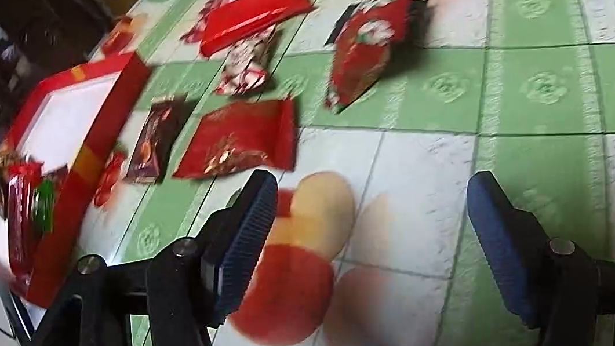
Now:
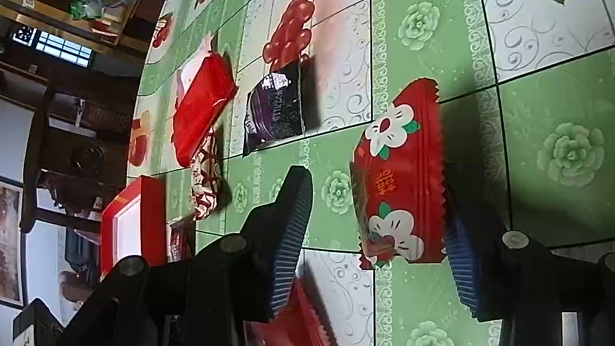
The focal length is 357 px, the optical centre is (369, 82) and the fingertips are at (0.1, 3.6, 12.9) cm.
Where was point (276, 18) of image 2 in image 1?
out of view
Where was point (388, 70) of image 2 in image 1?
[504, 23]
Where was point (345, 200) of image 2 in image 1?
[453, 92]
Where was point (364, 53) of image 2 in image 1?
[483, 9]
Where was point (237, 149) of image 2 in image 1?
[306, 48]
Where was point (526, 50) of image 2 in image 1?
[608, 33]
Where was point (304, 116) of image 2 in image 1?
[414, 33]
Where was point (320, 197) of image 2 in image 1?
[421, 90]
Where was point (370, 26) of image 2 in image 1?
out of view
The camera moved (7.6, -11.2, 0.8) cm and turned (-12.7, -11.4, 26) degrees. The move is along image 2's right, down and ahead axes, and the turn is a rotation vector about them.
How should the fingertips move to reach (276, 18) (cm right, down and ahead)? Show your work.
Match in image 1: out of view, so can't triangulate
Estimated depth ≈ 24.7 cm
Right of the camera ≈ -6.7 cm
Down from the camera ≈ -4.6 cm
Offset = (right, down, depth) - fingertips = (-6.7, -4.6, 24.7) - (0.1, 3.6, 12.9) = (-6.8, -8.2, 11.8) cm
Between the fingers? no
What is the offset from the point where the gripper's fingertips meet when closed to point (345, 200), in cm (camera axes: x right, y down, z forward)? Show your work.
Match in image 1: (453, 92)
Lens distortion: small
Without the rotation = (453, 92) rotated by (12.7, 11.4, -26) degrees = (511, -47)
Parallax in y = -47 - 200 = -247 px
Pixels from centre = -47 - 82 = -129 px
Depth = (focal length · move down - pixels from centre · move ahead) / parallax = (357 · (-11.2) - (-129) · 0.8) / (-247) = (-3998.4 - (-103.2)) / (-247) = -3895.2 / (-247) = 15.8 cm
Right of the camera ≈ -1.1 cm
Down from the camera ≈ 5.4 cm
Offset = (right, down, depth) - fingertips = (-1.1, 5.4, 15.8) - (0.1, 3.6, 12.9) = (-1.2, 1.8, 2.9) cm
Between the fingers? no
